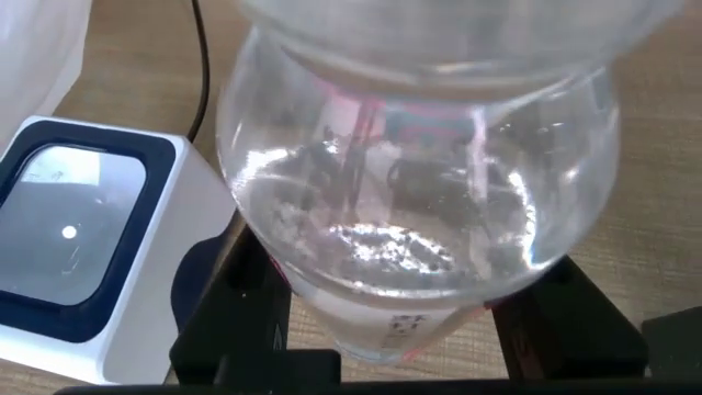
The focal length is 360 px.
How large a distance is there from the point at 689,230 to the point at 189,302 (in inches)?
10.43

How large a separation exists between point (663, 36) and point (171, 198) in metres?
0.358

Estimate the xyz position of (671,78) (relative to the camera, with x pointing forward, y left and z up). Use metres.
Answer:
(0.251, -0.228, 0.082)

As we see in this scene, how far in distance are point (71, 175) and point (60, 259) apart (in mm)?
40

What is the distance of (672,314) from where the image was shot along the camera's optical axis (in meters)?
0.170

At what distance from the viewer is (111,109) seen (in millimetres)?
272

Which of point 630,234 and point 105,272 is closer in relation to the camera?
point 105,272

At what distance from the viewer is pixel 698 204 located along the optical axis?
0.203 metres

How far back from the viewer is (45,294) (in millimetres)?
140

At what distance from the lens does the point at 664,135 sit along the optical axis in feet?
0.746

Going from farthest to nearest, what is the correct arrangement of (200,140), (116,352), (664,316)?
(200,140) > (664,316) > (116,352)

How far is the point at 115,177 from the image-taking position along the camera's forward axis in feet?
0.529

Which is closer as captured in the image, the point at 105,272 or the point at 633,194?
the point at 105,272

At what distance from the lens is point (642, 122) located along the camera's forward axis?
0.233m

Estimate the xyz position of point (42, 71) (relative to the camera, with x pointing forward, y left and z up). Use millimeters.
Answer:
(225, 193, 78)

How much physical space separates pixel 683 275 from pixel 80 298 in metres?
0.281

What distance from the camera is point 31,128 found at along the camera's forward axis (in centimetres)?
16.9

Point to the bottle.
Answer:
[417, 188]
